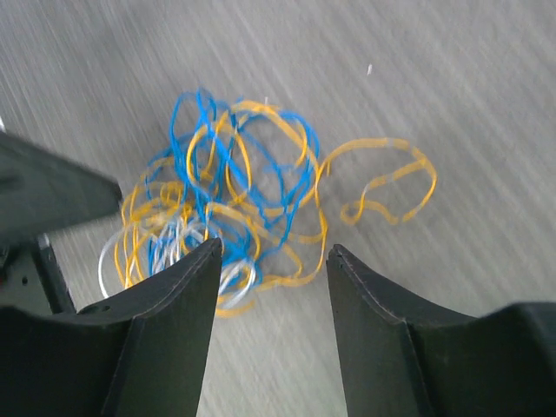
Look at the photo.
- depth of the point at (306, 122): 0.233 metres
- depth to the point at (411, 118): 0.215 metres
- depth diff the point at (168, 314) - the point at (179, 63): -0.184 metres
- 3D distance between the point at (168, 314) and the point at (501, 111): 0.218 metres
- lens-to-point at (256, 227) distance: 0.236 metres
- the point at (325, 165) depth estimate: 0.227 metres
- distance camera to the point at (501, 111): 0.202 metres
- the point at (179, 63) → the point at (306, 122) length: 0.114 metres
